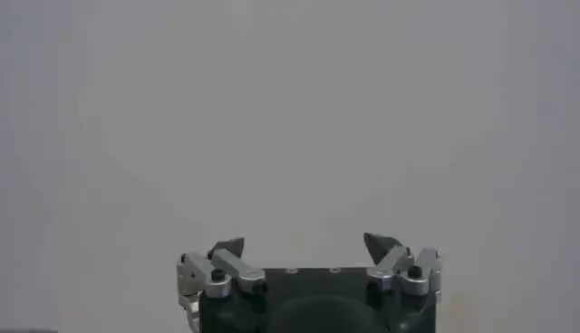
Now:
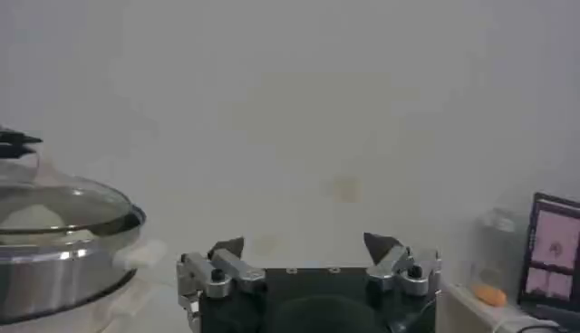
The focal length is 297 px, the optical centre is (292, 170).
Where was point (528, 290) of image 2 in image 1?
out of view
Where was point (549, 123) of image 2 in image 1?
out of view
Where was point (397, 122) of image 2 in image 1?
[522, 204]
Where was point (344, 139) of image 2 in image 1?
[443, 235]
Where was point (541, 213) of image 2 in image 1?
out of view
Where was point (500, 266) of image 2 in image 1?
out of view
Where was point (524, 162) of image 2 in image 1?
out of view
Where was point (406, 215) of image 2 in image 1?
out of view
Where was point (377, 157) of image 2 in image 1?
[499, 260]
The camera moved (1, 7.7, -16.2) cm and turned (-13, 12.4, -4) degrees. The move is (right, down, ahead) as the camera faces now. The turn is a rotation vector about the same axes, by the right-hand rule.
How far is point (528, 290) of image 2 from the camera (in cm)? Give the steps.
Match in image 1: out of view, so can't triangulate
Estimated depth ≈ 65.0 cm
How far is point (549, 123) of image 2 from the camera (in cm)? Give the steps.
Match in image 1: out of view, so can't triangulate
Estimated depth ≈ 73.0 cm
